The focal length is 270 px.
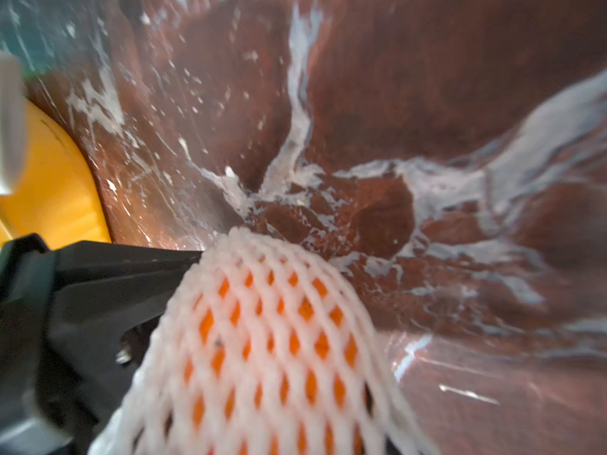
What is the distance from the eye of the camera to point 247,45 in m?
0.086

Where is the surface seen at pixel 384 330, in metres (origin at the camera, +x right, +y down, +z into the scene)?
(0.032, 0.040, 0.117)

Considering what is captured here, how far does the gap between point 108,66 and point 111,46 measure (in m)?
0.012

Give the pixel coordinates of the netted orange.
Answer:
[206, 325]

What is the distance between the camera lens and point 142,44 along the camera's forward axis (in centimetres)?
10.6

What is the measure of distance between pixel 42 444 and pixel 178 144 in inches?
4.48

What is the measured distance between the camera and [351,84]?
78mm

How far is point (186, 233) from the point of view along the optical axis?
16.1 cm

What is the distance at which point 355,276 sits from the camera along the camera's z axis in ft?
0.362

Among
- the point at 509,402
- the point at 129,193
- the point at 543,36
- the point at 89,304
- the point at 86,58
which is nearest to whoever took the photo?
the point at 543,36

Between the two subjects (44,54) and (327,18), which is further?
(44,54)

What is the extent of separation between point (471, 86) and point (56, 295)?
13.6 cm

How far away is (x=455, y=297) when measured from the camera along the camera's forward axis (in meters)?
0.094

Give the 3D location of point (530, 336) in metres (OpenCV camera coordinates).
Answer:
(0.065, 0.030, 0.089)

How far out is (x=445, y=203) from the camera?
8.2 centimetres

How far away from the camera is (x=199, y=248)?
0.529 feet

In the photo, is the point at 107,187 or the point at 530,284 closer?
the point at 530,284

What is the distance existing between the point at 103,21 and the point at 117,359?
0.139 metres
